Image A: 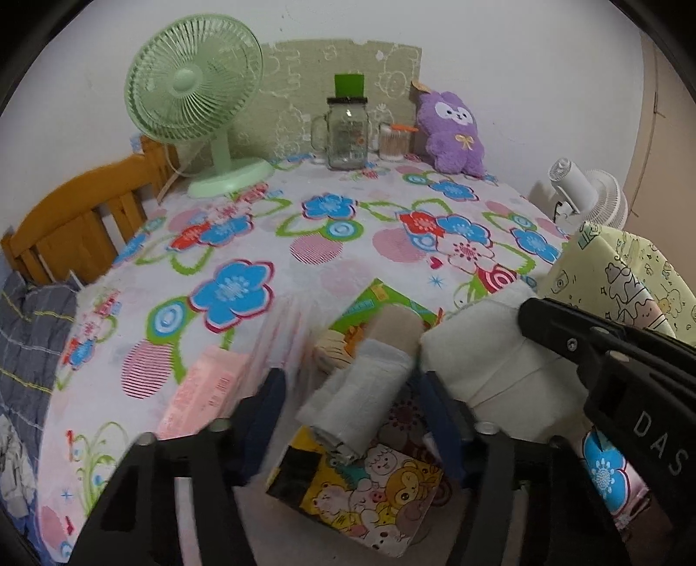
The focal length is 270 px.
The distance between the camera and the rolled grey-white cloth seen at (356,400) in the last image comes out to four inches.
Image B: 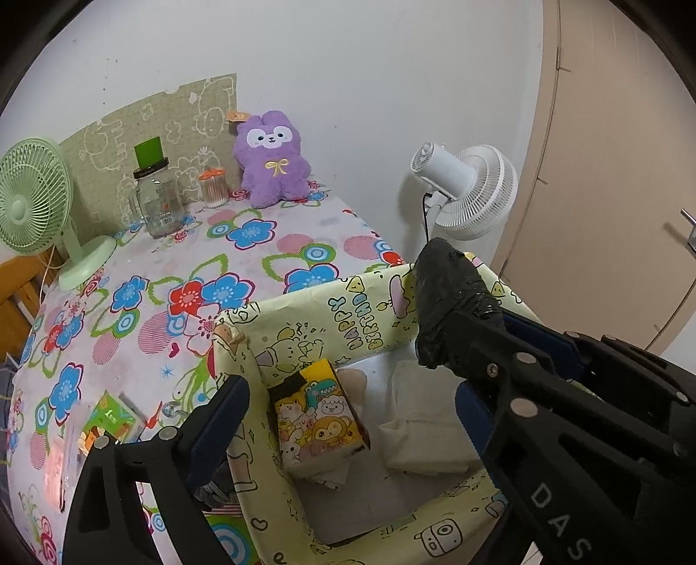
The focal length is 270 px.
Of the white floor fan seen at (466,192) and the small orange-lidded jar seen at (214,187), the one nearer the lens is the small orange-lidded jar.
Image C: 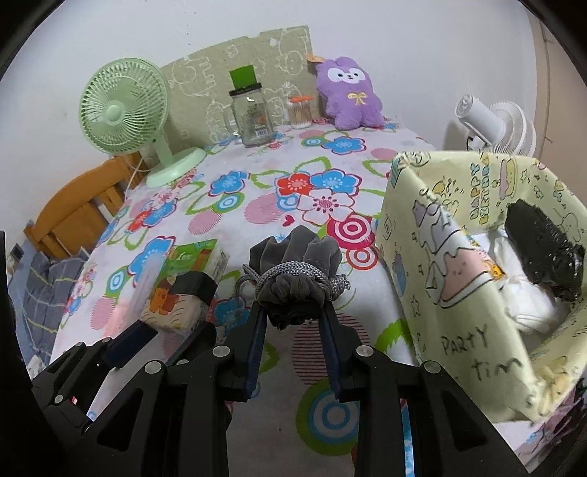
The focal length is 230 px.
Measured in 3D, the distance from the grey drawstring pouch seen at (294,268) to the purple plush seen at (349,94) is eighteen inches.
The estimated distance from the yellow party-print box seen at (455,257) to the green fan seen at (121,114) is twenty inches.
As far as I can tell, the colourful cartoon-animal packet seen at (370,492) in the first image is four inches from the camera.
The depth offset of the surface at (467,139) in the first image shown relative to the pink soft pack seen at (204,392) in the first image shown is eleven inches.
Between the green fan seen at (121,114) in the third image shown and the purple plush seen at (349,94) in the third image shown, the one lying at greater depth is the purple plush.
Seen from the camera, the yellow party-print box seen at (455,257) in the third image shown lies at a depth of three inches.
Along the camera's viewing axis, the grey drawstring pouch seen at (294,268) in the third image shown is four inches out.
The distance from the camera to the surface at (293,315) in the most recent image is four inches.
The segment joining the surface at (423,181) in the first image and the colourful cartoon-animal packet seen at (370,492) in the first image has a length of eighteen inches.
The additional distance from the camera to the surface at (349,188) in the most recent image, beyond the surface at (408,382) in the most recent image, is eight inches.
